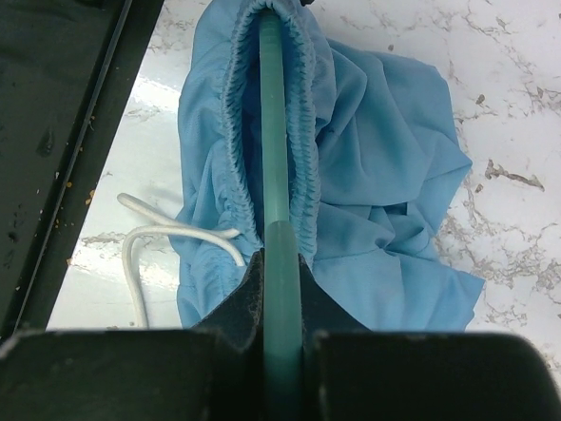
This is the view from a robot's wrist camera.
what is distance of point (130, 318) to the camera
29.3 cm
Along the viewing direction, how far away is point (513, 267)?
33.5 cm
What is the Euclidean distance between point (130, 318) and point (513, 267)?
33.7 cm
Point (87, 108) is how far from the camera?
28.9 cm
Is point (457, 106) nearer to the camera than point (380, 262), or the other way round?
Point (380, 262)
What's the camera depth reading for point (97, 174)?
29.1 cm
Between point (400, 61) and point (97, 174), how far is it?
25.7 cm
How far from the camera would you say point (400, 61) is?
29.9 cm
